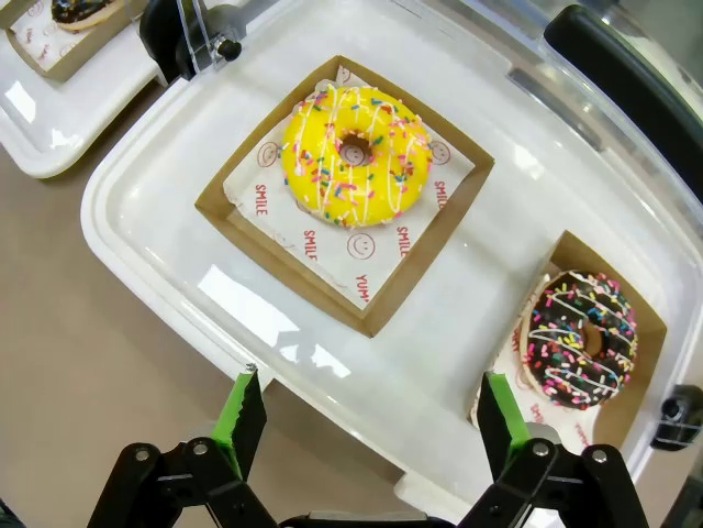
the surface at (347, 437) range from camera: 24.1 centimeters
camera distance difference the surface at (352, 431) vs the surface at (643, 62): 15.4 centimeters
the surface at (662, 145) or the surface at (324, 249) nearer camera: the surface at (662, 145)
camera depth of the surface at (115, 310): 23.5 centimeters
